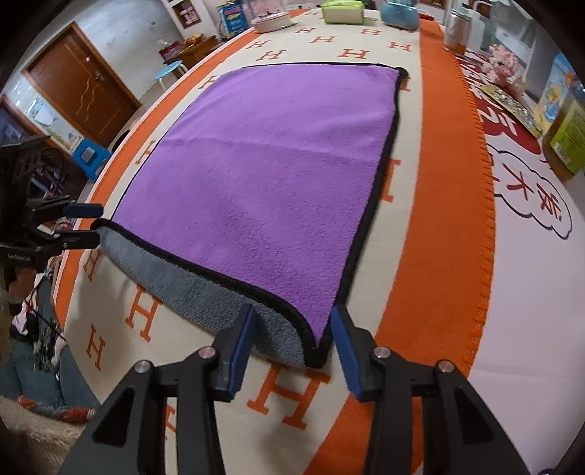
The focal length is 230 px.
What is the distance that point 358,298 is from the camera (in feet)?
0.452

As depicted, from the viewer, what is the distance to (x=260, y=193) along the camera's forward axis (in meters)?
0.174

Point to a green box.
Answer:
(343, 11)

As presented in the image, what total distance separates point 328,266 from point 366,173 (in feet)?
0.263

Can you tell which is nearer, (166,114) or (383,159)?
(383,159)

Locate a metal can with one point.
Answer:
(457, 30)

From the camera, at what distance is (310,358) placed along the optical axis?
11.5cm

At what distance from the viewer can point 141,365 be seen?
62mm

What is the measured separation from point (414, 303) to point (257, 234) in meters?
0.120

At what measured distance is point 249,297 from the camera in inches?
5.31

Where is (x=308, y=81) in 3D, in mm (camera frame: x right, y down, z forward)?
(18, -209, 218)

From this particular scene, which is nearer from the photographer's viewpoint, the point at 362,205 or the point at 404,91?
the point at 362,205

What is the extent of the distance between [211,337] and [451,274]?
0.179 metres

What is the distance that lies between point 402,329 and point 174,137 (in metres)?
0.323

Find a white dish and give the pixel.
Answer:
(272,19)

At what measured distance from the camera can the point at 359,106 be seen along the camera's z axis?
0.609 feet

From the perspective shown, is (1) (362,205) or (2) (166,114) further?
(2) (166,114)

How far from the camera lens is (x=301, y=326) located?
0.389ft

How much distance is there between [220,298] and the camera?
14.0 cm

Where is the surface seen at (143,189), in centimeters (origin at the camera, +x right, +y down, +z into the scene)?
(-18.1, -7.4, 21.8)
